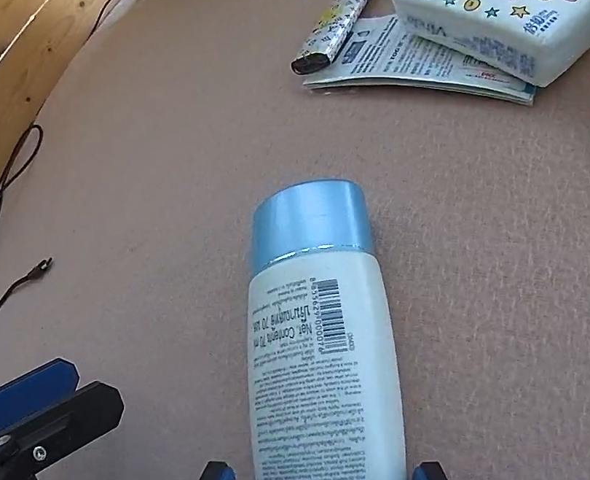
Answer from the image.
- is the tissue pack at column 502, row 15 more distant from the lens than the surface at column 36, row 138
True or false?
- false
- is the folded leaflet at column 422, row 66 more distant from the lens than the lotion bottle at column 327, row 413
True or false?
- true
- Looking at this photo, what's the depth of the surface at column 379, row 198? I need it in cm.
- 16.8 centimetres
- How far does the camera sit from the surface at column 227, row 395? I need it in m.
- 0.163 metres
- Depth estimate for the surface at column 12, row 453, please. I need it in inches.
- 4.4 inches
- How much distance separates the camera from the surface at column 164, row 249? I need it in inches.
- 8.7 inches
